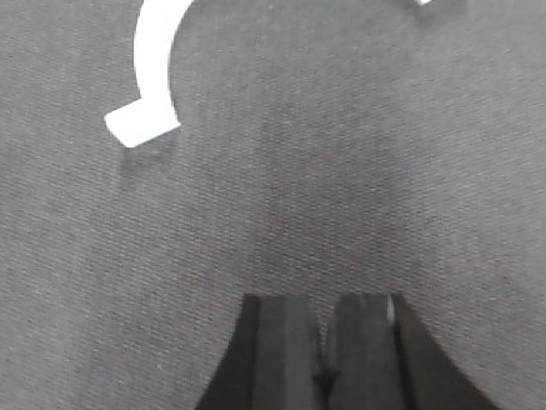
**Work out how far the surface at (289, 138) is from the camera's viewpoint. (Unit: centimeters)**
23.8 cm or so.

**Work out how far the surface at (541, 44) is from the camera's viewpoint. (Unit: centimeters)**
23.4 cm or so.

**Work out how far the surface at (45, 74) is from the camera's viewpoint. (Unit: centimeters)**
25.8 cm or so.

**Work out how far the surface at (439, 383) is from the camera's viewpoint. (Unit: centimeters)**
8.2 cm or so.

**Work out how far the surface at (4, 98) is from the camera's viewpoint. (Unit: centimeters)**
25.7 cm or so.

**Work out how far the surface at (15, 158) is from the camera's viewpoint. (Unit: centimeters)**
25.1 cm or so.

